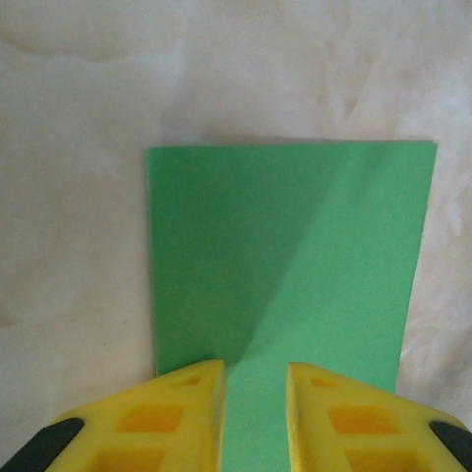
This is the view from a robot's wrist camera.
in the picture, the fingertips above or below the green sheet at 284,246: Below.
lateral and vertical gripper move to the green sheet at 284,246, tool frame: Right 7mm, up 28mm.
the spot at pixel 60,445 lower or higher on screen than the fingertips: Lower.
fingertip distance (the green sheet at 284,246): 33mm.
